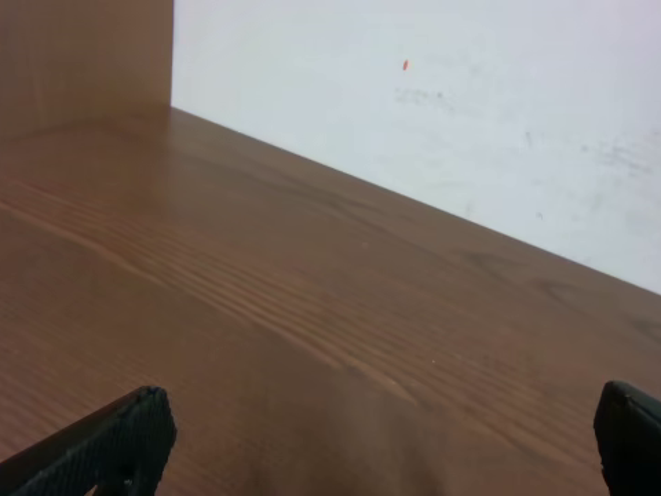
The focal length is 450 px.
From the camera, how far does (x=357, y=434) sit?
290 mm

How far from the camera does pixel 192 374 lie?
1.011 feet

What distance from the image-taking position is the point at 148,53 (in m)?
0.67

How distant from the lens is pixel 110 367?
0.988 ft

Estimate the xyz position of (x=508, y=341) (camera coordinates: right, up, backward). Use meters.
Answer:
(0.167, -0.087, -0.404)

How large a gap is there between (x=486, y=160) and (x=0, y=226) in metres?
0.52

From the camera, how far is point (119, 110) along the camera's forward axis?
66.1 centimetres

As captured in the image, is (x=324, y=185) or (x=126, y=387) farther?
(x=324, y=185)

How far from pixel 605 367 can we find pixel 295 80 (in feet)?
1.72

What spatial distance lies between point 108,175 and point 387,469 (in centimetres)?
42.8

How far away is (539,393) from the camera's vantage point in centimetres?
35.3

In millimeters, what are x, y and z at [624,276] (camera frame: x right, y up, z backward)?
(394, -38, -560)

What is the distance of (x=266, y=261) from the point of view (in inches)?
17.18

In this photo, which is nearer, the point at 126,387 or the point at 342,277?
the point at 126,387

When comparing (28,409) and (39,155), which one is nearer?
(28,409)

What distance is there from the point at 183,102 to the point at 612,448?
758 millimetres

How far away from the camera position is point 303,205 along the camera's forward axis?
548 millimetres

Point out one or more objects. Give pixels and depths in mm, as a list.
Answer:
- white wall (550, 123): 522 mm
